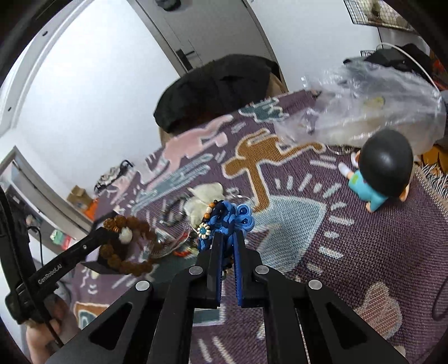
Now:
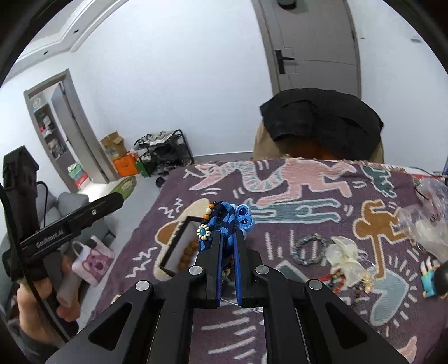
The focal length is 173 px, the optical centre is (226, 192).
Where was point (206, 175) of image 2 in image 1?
[119, 187]
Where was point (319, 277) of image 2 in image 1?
[183, 232]
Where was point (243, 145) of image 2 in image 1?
hidden
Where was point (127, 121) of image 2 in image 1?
[81, 171]
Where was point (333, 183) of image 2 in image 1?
[210, 140]
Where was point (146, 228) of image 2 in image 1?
hidden
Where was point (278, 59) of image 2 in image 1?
[181, 58]
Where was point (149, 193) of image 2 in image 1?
hidden
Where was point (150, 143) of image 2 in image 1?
[106, 183]
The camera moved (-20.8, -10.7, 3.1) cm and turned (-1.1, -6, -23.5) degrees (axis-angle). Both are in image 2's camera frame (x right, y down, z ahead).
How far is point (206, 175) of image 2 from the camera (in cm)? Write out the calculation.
In image 1: (119, 187)
Lens distortion: too large to triangulate
Depth ≈ 49.8 cm
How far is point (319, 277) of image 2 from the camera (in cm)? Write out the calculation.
In image 1: (183, 232)
Lens distortion: too large to triangulate
Depth ≈ 22.8 cm
